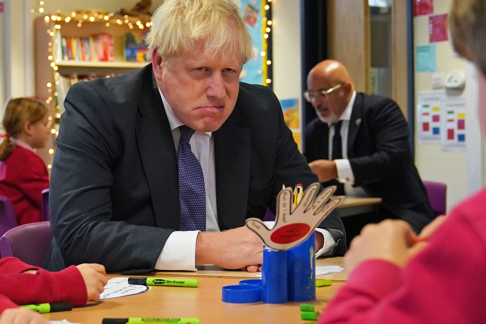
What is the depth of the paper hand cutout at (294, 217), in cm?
136.8
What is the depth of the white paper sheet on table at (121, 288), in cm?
153.6
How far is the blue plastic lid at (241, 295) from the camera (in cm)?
139.2
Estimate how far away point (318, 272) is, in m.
1.719
